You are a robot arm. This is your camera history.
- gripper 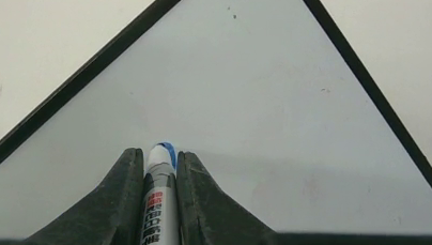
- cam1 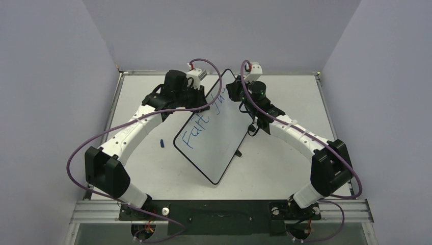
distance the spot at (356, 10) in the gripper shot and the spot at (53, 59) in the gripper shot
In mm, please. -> approx. 348mm
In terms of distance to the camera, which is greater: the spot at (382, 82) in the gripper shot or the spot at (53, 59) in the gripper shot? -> the spot at (53, 59) in the gripper shot
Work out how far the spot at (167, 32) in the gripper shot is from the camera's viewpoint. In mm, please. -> approx. 169mm
